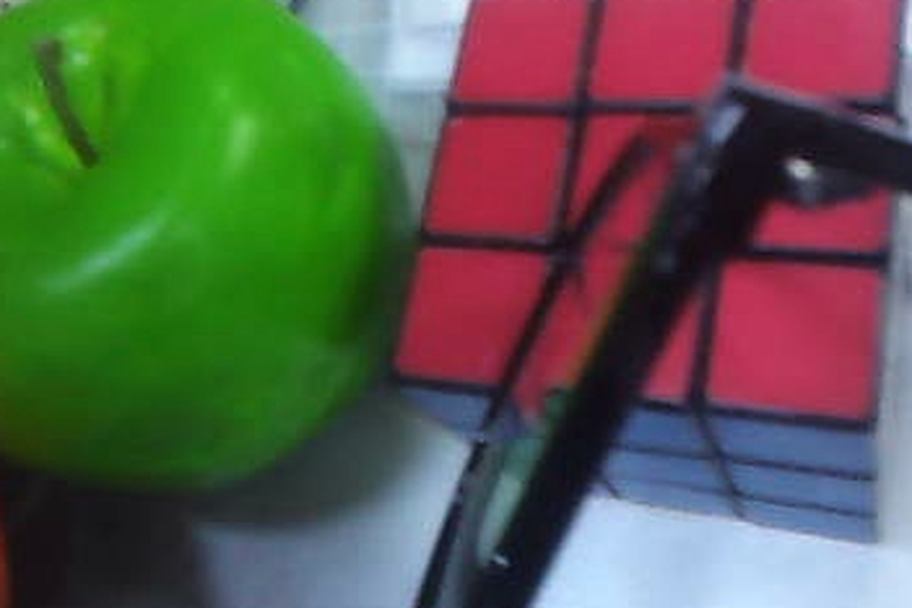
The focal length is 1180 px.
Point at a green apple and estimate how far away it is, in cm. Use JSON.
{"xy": [139, 232], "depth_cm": 15.5}
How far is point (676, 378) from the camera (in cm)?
13.0
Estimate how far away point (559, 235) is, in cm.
14.2
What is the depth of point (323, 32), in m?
0.236
